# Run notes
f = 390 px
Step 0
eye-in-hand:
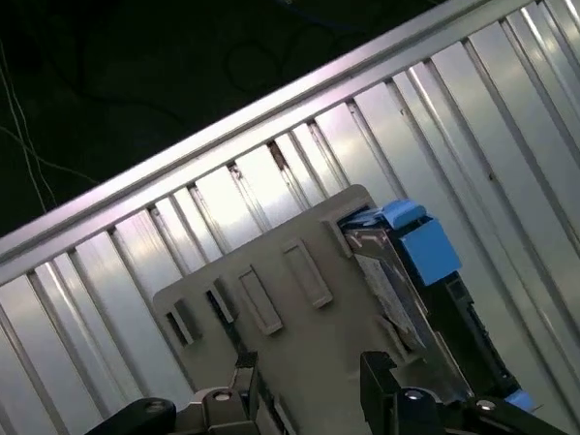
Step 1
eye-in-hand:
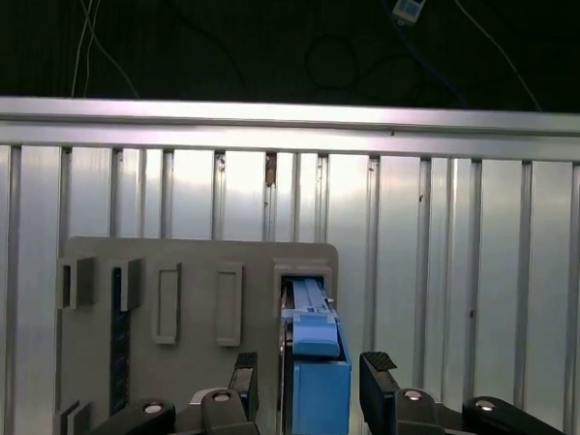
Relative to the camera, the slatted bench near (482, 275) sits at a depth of 11.6 in.
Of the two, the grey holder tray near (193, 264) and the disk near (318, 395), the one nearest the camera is the disk.
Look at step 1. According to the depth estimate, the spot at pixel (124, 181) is 11.6 in from the camera.
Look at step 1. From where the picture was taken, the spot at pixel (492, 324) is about 11.6 in away.
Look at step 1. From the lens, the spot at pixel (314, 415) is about 5.3 in away.
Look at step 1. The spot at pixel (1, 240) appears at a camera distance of 11.5 in.
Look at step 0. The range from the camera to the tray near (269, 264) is 12.7 in.
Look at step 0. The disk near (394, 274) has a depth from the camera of 8.0 in.
